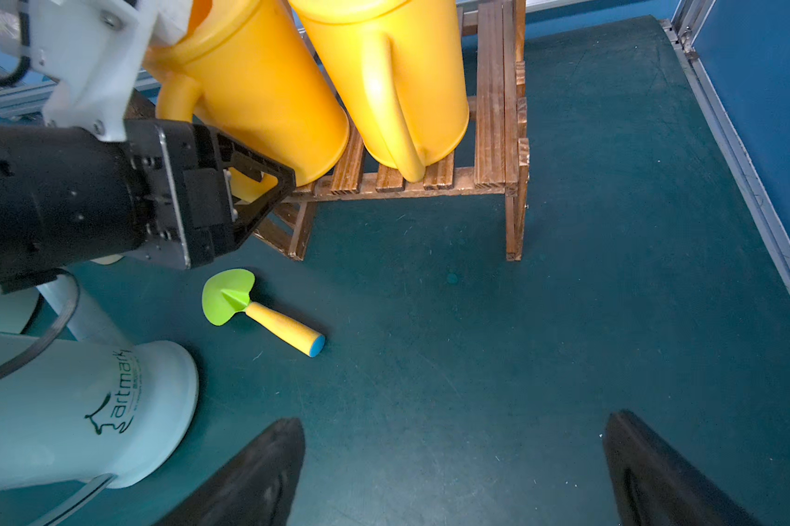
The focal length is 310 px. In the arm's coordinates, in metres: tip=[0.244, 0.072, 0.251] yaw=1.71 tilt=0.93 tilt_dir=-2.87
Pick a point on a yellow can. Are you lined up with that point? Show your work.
Yellow can: pixel (387, 45)
Where the gripper would land, going straight down: (483, 431)
Offset right in the image ~ -0.024 m
Offset up in the image ~ 0.161 m
Image right, in the arm's axes = (cos(yaw), sin(yaw)) = (cos(1.71), sin(1.71)) = (-0.139, 0.990)
Image up, in the arm's axes = (-sin(yaw), cos(yaw)) = (-0.990, -0.139)
Move = offset right * image right + offset up * image up = -0.024 * (-0.139, 0.990) + 0.161 * (-0.990, -0.139) = (-0.156, -0.046) m
Goal = tip + move = (0.244, 0.072) + (-0.156, -0.046) = (0.088, 0.026) m
Distance to move = sqrt((-0.156)**2 + (-0.046)**2) = 0.163 m
Lined up (within 0.02 m)? 0.163 >= 0.02, so no
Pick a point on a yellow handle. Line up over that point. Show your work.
Yellow handle: pixel (381, 93)
Where the gripper would land, going straight down: (483, 431)
Offset right in the image ~ -0.028 m
Offset up in the image ~ 0.140 m
Image right, in the arm's axes = (cos(yaw), sin(yaw)) = (cos(1.71), sin(1.71)) = (-0.139, 0.990)
Image up, in the arm's axes = (-sin(yaw), cos(yaw)) = (-0.990, -0.139)
Move = offset right * image right + offset up * image up = -0.028 * (-0.139, 0.990) + 0.140 * (-0.990, -0.139) = (-0.135, -0.047) m
Goal = tip + move = (0.244, 0.072) + (-0.135, -0.047) = (0.109, 0.025) m
Distance to move = sqrt((-0.135)**2 + (-0.047)**2) = 0.143 m
Lined up before the move (within 0.02 m)? 0.143 >= 0.02, so no
